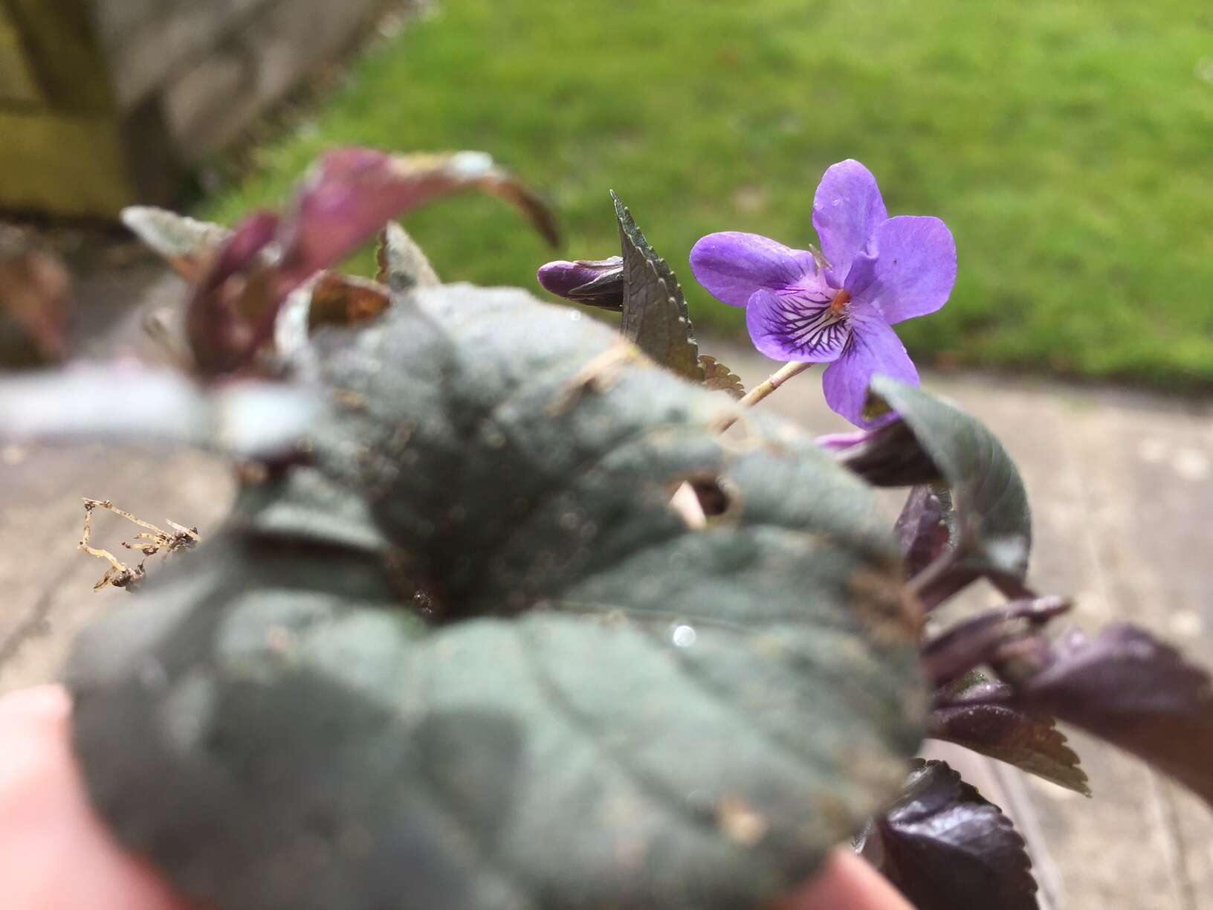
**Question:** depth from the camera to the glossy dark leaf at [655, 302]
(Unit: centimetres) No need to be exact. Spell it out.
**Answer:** eleven centimetres

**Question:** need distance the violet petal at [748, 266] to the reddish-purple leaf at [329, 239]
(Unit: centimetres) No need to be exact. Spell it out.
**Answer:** four centimetres

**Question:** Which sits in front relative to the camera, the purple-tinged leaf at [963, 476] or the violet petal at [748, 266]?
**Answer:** the purple-tinged leaf

